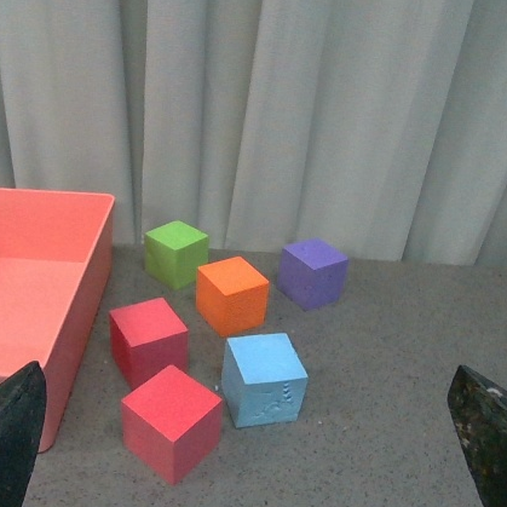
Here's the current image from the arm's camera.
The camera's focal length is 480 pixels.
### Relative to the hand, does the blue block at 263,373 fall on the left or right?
Right

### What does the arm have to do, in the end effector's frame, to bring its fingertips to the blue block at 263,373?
1.9 inches right; 7.9 inches down; 9.9 inches forward

